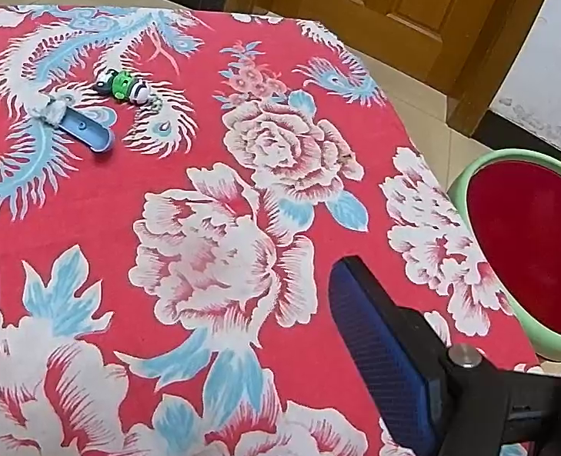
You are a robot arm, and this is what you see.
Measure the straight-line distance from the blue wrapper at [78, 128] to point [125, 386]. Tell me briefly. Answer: Close to 18.8 cm.
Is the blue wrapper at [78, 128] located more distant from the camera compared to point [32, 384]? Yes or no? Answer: yes
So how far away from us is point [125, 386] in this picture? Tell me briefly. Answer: 22.4 cm.
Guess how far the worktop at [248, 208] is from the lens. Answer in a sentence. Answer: It's about 32.3 cm away.
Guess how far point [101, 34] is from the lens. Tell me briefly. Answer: Depth: 39.9 cm.
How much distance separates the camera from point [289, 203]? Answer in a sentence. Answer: I'd estimate 33.8 cm.
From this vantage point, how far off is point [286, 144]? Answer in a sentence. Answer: I'd estimate 37.8 cm.
